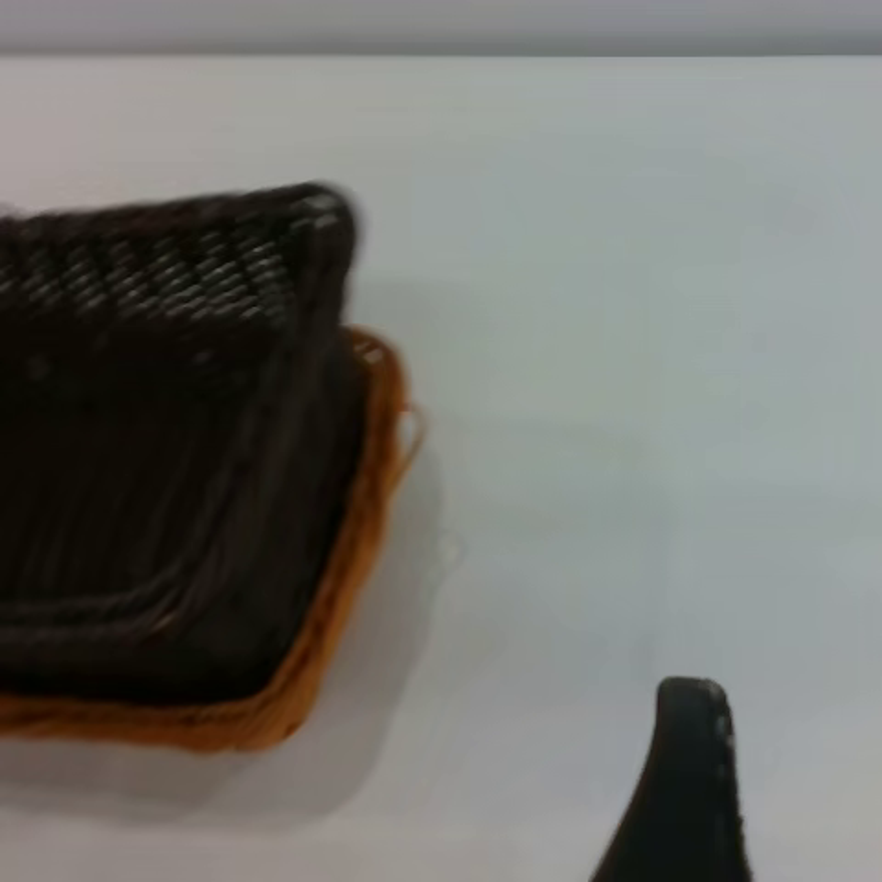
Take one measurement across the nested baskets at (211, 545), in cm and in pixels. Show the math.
Physical size: about 21.9 cm
Endpoints: (211, 195), (211, 750)
Apparent size = 750 - 195 = 555 px
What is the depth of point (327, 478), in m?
0.425
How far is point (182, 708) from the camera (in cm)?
39.3
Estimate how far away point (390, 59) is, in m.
0.718
